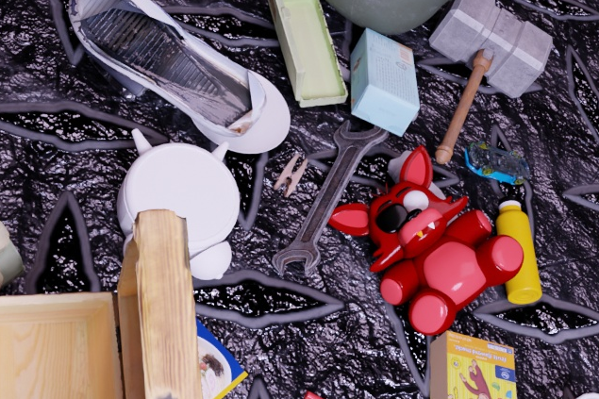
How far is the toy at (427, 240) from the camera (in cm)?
102.1
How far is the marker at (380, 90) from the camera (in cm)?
119.2
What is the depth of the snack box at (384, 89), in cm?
114.9
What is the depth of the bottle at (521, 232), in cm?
112.4
